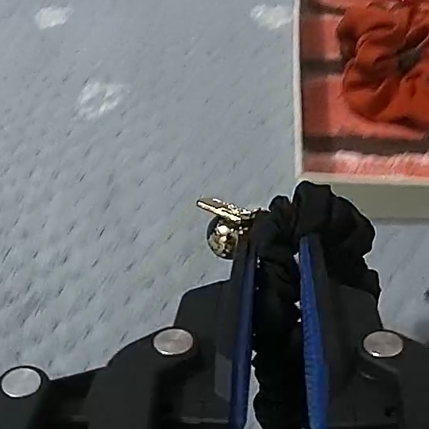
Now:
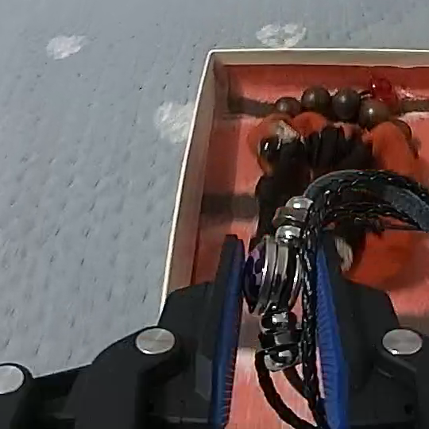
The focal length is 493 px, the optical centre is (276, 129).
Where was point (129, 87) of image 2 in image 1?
out of view
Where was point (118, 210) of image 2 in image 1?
[233, 69]
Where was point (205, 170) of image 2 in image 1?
[299, 45]
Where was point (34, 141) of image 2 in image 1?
[148, 26]
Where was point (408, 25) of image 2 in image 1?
out of view
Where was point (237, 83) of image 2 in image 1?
out of view
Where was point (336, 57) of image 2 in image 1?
out of view
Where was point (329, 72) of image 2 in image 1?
out of view
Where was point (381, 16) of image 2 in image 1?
out of view
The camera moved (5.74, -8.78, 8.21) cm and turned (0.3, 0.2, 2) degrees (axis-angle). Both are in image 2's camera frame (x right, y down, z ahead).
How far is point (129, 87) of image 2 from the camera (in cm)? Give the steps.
In image 1: out of view, so can't triangulate
Depth ≈ 35.7 cm
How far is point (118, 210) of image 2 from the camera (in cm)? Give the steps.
In image 1: (233, 69)
Lens distortion: too large to triangulate
Depth ≈ 27.2 cm
